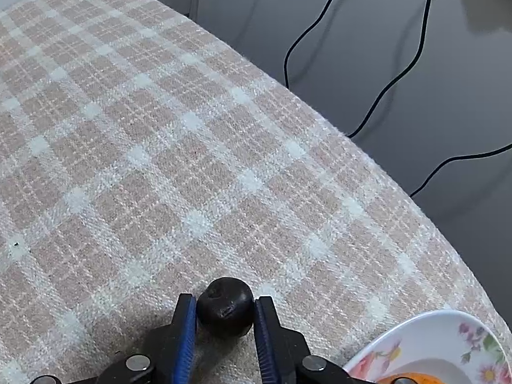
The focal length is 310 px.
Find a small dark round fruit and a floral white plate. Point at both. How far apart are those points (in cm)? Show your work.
Small dark round fruit: at (225, 307), depth ≈ 11.7 cm
Floral white plate: at (447, 345), depth ≈ 12.0 cm
Difference across the image ≈ 12.1 cm
Depth difference = 12.0 - 11.7 = 0.3 cm
Distance = √(difference across the image² + depth difference²) = √(12.1² + 0.3²) = 12.1 cm
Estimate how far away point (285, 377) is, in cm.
7.4
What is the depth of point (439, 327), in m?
0.12
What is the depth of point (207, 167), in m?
0.16
